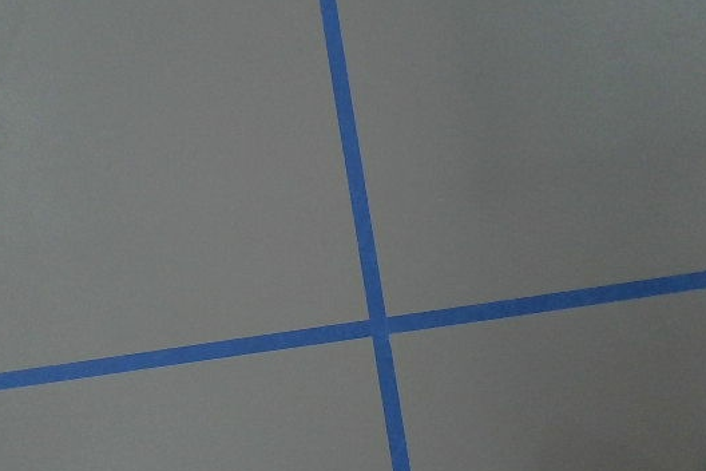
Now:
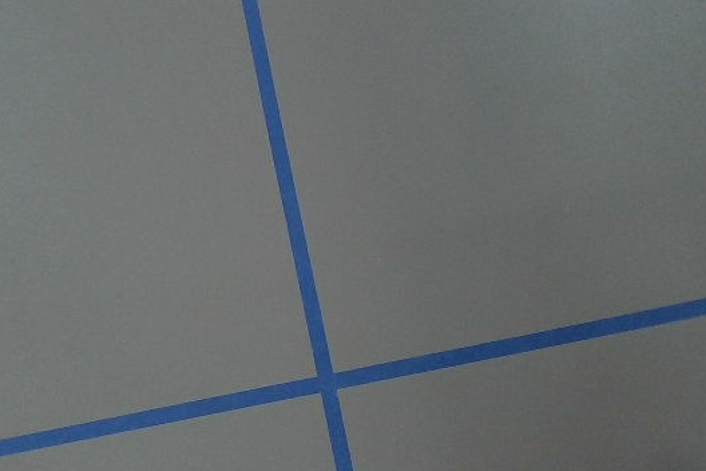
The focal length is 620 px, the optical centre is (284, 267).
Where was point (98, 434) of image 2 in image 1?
[137, 367]
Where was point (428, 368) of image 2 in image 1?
[486, 317]
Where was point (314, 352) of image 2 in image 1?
[367, 294]
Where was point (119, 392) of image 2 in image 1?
[161, 325]
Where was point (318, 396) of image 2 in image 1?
[369, 340]
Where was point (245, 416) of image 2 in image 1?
[291, 357]
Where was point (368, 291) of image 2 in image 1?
[427, 233]
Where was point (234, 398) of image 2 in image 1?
[281, 337]
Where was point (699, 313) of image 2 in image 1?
out of view
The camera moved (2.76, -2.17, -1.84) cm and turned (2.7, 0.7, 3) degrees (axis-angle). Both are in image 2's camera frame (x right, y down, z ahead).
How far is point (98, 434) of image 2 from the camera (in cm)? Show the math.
In image 1: (137, 367)
Lens distortion: small
Corrected for the turn = (137, 367) rotated by (-2.7, -0.7, -3) degrees = (134, 405)
Disparity in x = 134 - 98 = 36 px
Pixels from centre = 134 - 284 = -150 px
Depth = (focal length * move right - pixels from centre * move ahead) / disparity = (620 * 2.76 - (-150) * (-1.84)) / 36 = (1711.2 - 276) / 36 = 1435.2 / 36 = 39.9 cm
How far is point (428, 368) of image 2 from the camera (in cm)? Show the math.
In image 1: (486, 317)
Lens distortion: small
Corrected for the turn = (486, 317) rotated by (-2.7, -0.7, -3) degrees = (482, 336)
Disparity in x = 482 - 428 = 54 px
Pixels from centre = 482 - 284 = 198 px
Depth = (focal length * move right - pixels from centre * move ahead) / disparity = (620 * 2.76 - 198 * (-1.84)) / 54 = (1711.2 - (-364.32)) / 54 = 2075.52 / 54 = 38.4 cm
